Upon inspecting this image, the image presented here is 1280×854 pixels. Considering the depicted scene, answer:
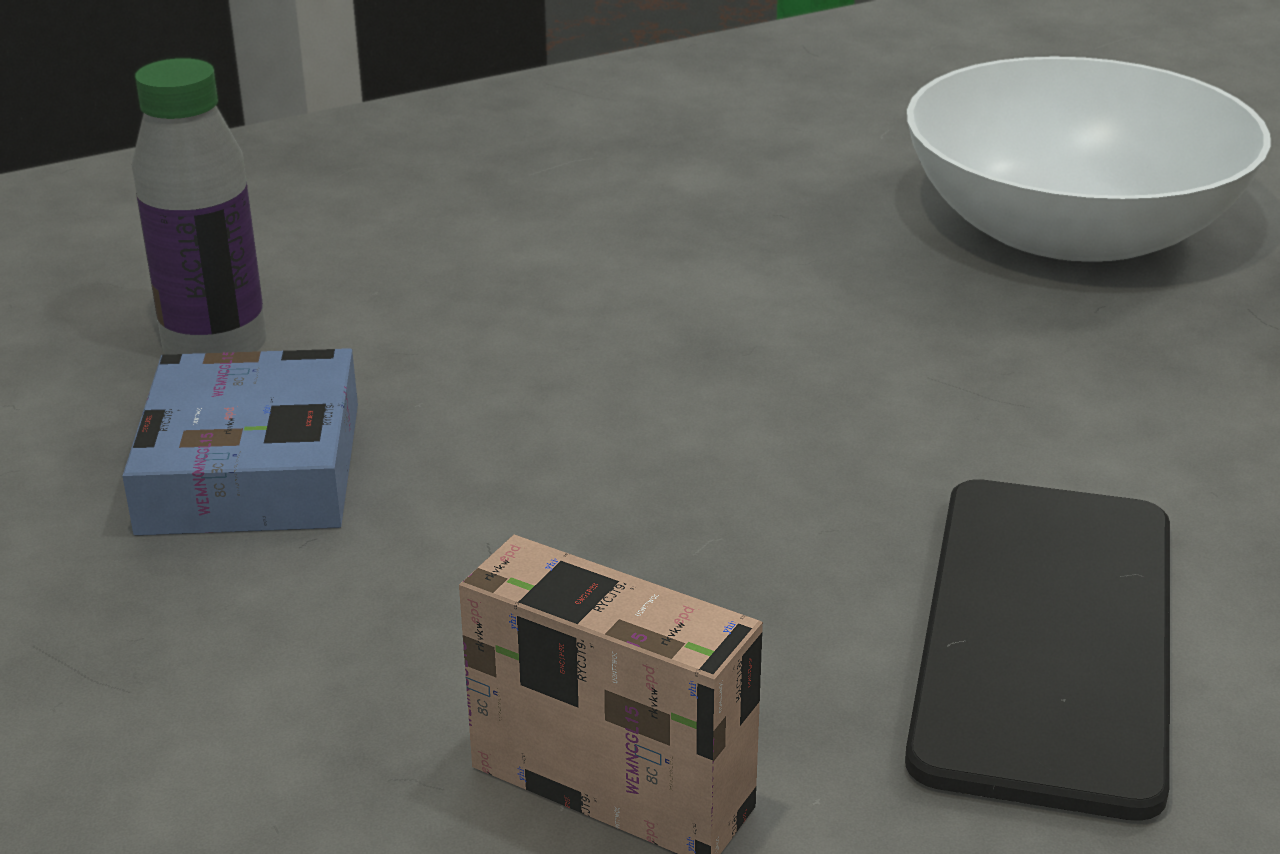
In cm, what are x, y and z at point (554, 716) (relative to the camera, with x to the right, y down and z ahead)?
(-2.5, 8.3, 52.7)

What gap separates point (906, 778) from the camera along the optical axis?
1.819 ft

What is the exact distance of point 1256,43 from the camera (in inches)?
42.06

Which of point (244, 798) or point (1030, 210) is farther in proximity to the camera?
point (1030, 210)

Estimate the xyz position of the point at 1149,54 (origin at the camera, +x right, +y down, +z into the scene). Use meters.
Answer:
(0.293, -0.214, 1.054)

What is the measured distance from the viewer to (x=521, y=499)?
0.680m

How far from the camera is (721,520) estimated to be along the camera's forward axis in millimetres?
668

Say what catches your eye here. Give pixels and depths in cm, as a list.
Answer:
- box [243, 443]: 66.3 cm
- bottle [195, 214]: 72.6 cm

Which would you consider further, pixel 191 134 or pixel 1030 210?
pixel 1030 210

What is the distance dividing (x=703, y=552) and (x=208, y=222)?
244 mm

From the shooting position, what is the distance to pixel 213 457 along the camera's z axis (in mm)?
655

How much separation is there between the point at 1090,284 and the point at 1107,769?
12.84 inches

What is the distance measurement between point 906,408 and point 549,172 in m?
0.272

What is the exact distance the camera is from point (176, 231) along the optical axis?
73.0 centimetres

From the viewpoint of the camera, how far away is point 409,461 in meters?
0.702

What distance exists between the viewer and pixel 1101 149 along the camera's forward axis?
0.904 metres

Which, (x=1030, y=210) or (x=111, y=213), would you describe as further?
(x=111, y=213)

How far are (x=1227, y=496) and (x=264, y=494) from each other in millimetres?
352
